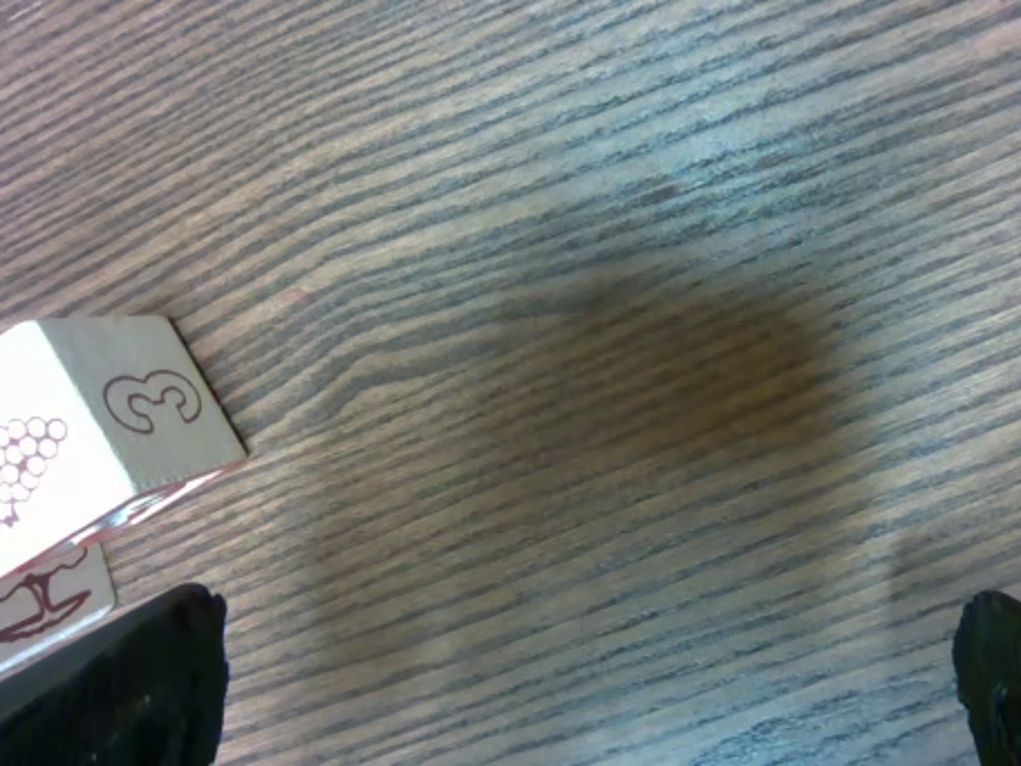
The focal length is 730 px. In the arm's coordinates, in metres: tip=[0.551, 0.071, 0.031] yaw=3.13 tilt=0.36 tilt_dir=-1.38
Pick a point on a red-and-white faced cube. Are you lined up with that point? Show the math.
Red-and-white faced cube: pixel (66, 431)
Going straight down, the gripper lands at: (624, 541)
Error right in the picture ≈ -0.081 m
Error up in the picture ≈ 0.023 m
Picture right, in the arm's axes = (cos(yaw), sin(yaw)) = (cos(3.13), sin(3.13)) = (-1.000, 0.012)
Picture up, in the arm's axes = (-sin(yaw), cos(yaw)) = (-0.012, -1.000)
Move = error right * picture right + error up * picture up = -0.081 * (-1.000, 0.012) + 0.023 * (-0.012, -1.000) = (0.081, -0.024) m
Goal = tip + move = (0.551, 0.071) + (0.081, -0.024) = (0.632, 0.047) m
Distance to move = sqrt(0.081^2 + (-0.024)^2) = 0.084 m
Lined up (within 0.02 m)? 0.084 >= 0.02, so no
